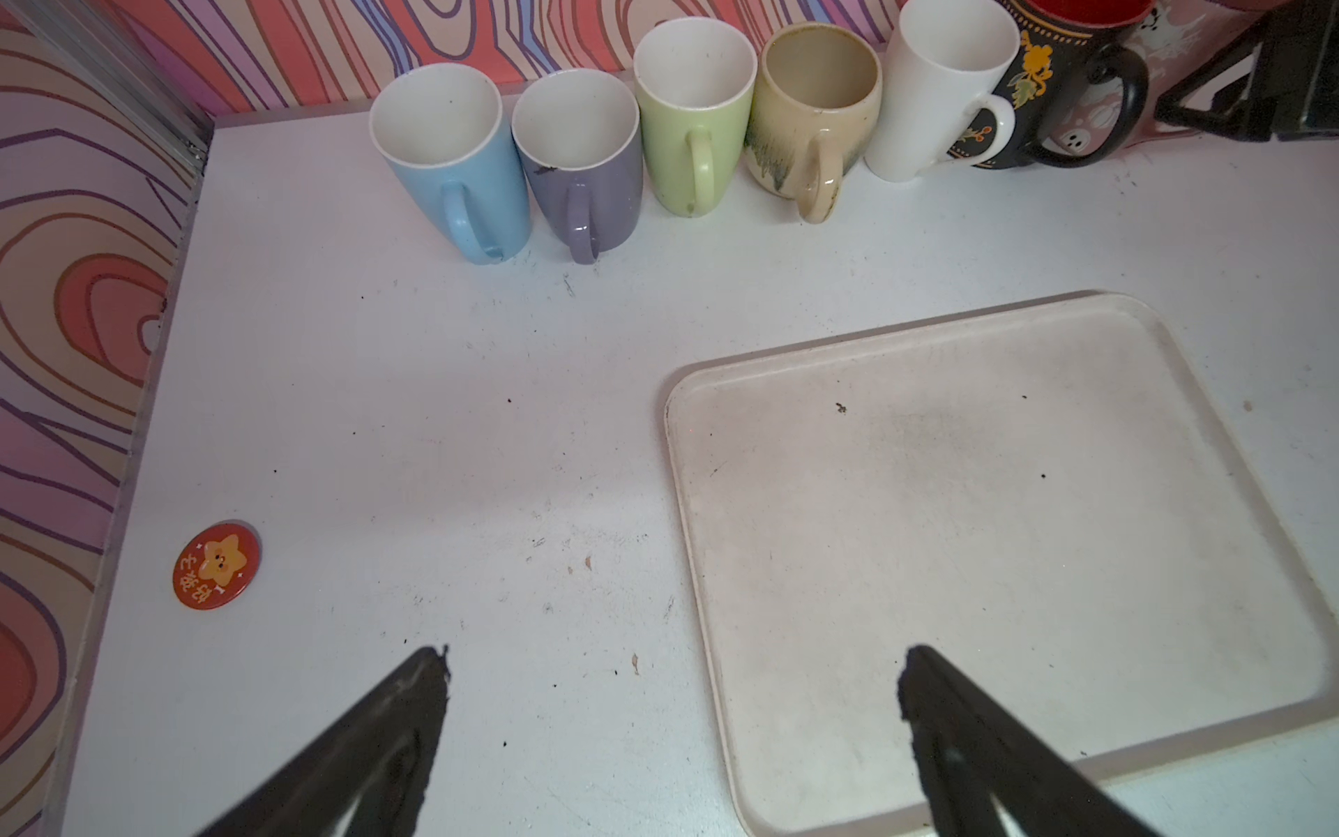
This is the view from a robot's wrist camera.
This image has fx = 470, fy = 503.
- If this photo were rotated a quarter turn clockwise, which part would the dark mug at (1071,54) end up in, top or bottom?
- Bottom
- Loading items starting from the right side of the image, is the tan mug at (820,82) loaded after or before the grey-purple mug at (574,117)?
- Before
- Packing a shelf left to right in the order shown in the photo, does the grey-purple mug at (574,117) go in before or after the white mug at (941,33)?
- Before
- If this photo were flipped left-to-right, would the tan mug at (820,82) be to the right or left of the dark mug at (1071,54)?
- Right
